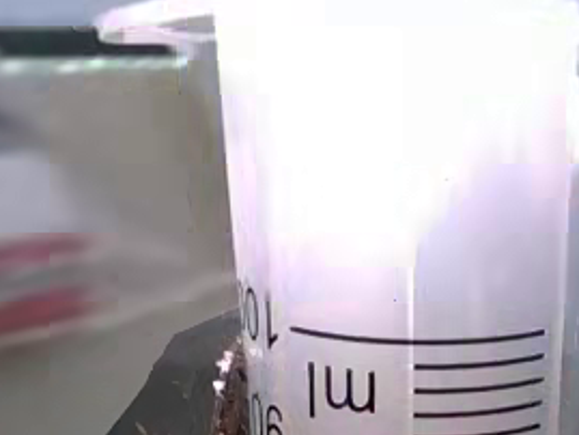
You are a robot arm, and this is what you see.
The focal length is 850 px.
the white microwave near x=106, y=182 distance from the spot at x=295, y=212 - no white microwave in view
pixel of the syringe - x=412, y=399
distance camera to the spot at x=13, y=261 - 37.9 centimeters
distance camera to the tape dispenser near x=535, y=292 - no tape dispenser in view
